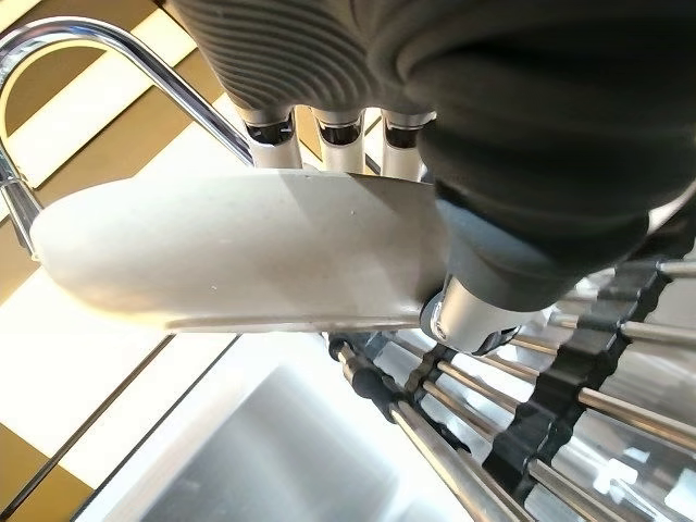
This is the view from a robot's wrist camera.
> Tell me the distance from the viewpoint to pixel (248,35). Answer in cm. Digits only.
6.8
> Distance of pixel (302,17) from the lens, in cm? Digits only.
5.9
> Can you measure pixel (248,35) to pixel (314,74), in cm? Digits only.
1.6
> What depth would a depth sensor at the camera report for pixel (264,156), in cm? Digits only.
12.7
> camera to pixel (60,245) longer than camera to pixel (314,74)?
Yes
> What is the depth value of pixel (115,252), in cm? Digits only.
9.9
